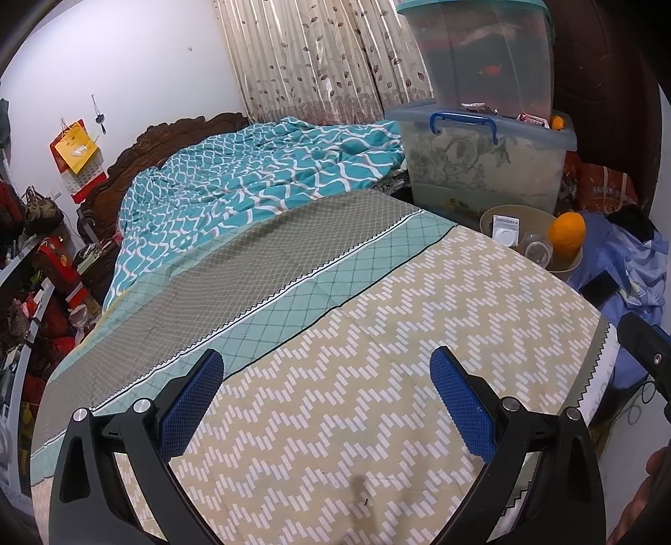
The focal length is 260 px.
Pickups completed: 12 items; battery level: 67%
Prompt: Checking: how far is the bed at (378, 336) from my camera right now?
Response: 27.5 cm

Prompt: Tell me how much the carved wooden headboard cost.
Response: I can't tell the headboard's cost from the photo.

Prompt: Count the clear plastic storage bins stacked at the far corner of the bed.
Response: Two

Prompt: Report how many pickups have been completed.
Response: 12 items have been picked up.

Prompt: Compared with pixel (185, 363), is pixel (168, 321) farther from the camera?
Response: yes

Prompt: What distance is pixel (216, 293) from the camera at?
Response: 41.6 cm

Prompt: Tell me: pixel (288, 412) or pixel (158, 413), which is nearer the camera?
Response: pixel (158, 413)

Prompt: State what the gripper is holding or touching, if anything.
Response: Nothing

